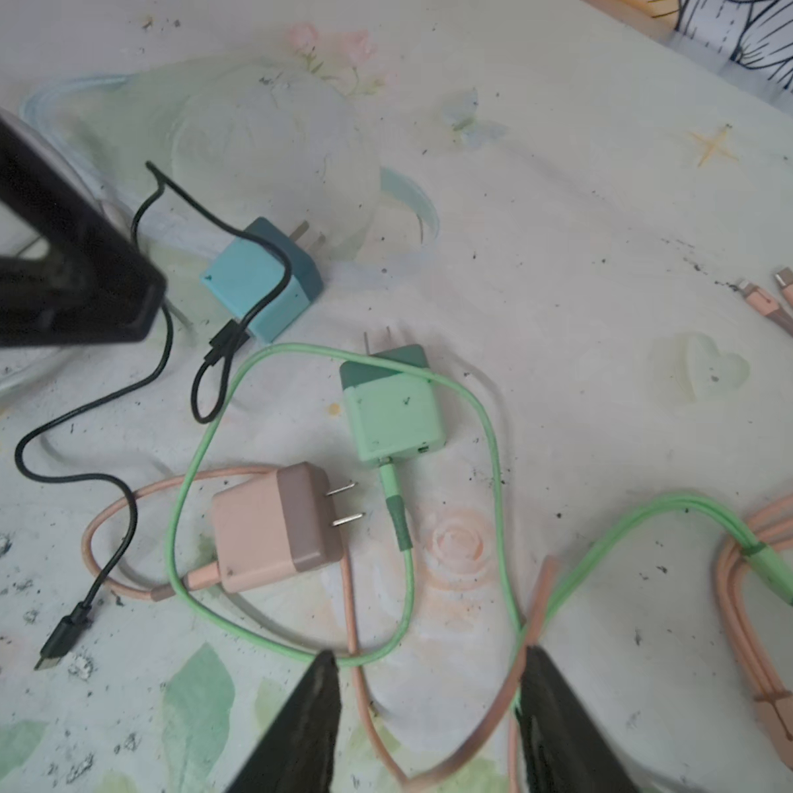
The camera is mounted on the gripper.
Q: Tell me how much farther the gripper must advance to line up with the teal cube adapter @ (241, 276).
[1] 107 mm
[2] 163 mm
[3] 70 mm
A: 2
Q: What's the left-right separation from the fingertips to the green charger plug @ (391, 403)?
A: 15 mm left
Q: Say whether the arm needs to shift left or right to align with the teal cube adapter @ (241, 276).
[1] right
[2] left
A: 2
Q: Which vertical adjustment, up or down in the camera picture, aims the jaws straight at the teal cube adapter @ (241, 276)?
[1] down
[2] up
A: 2
Q: Along the approach axis only, how far from the fingertips to the green charger plug @ (391, 403)?
[1] 119 mm
[2] 213 mm
A: 1
